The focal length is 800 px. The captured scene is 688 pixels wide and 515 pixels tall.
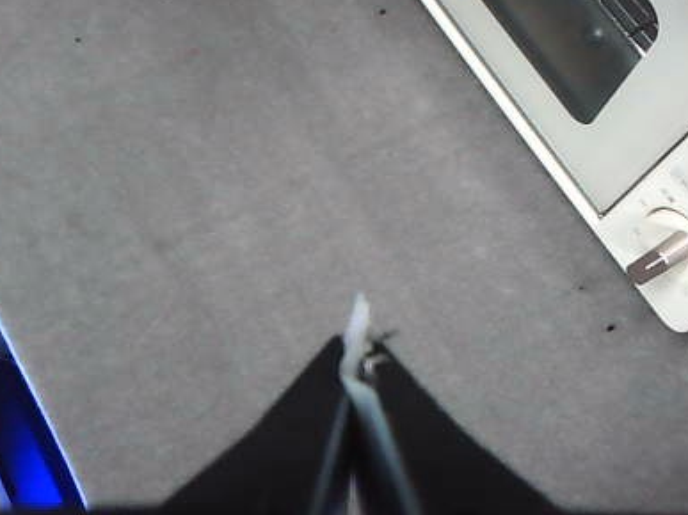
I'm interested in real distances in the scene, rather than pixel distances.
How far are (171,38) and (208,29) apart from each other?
0.83 inches

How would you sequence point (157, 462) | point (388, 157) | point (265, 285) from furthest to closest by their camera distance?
point (388, 157), point (265, 285), point (157, 462)

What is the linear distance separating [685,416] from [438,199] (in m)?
0.161

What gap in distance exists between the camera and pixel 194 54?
434 millimetres

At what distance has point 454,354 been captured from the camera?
397mm

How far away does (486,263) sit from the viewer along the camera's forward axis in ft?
1.357

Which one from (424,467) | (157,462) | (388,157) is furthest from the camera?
(388,157)

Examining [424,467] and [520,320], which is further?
[520,320]

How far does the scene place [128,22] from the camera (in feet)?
1.432

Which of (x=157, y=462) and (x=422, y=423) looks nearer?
(x=422, y=423)

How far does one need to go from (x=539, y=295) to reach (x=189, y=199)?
18.5cm

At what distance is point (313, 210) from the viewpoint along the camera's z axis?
41.3 cm

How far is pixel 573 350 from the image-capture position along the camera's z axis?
0.404 metres

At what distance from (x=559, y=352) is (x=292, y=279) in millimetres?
138

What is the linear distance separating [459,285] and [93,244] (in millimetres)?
183

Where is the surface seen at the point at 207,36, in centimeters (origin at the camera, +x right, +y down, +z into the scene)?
(-7.6, -12.3, 43.8)

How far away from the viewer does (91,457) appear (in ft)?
1.204

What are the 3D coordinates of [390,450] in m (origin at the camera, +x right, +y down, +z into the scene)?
(0.005, 0.022, 0.093)

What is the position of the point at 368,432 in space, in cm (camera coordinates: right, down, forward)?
(0.3, 2.3, 10.6)

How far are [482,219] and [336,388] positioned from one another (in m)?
0.323

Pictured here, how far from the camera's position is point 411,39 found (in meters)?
0.451

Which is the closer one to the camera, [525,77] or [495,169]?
[525,77]

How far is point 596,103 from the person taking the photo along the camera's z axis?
34.3 centimetres
